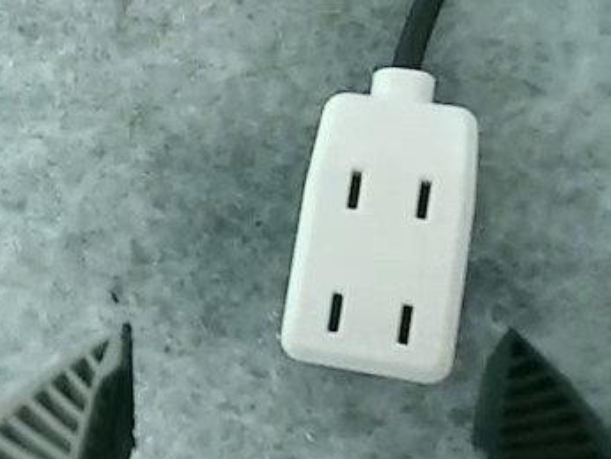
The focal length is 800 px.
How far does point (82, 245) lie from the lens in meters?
0.165

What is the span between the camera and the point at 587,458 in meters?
0.099

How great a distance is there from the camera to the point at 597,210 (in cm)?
15.8

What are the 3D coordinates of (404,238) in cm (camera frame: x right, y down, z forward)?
(1.7, 0.2, 13.9)

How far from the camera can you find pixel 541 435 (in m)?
0.104

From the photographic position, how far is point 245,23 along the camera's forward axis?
0.539ft

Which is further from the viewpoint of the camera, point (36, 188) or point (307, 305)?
point (36, 188)

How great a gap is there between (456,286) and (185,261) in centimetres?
5.6

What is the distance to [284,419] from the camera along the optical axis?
0.527 feet

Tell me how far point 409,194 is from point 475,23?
0.042 metres

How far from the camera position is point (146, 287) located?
0.164 metres

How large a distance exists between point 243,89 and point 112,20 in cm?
3.2

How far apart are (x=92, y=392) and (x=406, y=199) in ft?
0.210

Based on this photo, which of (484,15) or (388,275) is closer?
(388,275)

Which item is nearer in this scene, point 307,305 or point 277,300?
point 307,305

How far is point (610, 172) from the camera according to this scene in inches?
6.20

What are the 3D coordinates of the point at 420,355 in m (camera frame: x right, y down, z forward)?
(0.019, 0.021, 0.136)
